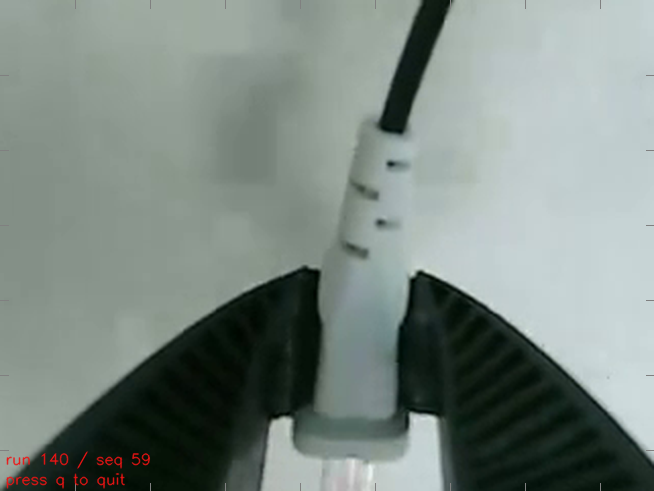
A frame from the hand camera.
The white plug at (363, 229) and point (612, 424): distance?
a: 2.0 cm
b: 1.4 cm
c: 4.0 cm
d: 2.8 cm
c
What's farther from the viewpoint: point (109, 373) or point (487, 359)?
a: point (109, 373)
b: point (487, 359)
a
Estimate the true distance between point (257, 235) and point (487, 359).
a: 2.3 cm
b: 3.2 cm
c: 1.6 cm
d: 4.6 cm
d
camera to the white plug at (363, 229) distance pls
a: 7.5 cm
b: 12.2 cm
b
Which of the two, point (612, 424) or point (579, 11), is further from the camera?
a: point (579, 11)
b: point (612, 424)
a
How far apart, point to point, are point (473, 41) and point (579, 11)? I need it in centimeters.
1.5 cm
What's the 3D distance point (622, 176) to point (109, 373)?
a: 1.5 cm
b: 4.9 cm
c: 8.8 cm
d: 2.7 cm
c
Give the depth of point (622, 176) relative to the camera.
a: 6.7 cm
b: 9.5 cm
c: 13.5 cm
c
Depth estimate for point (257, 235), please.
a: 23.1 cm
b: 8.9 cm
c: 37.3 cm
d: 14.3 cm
d
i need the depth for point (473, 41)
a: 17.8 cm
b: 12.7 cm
b
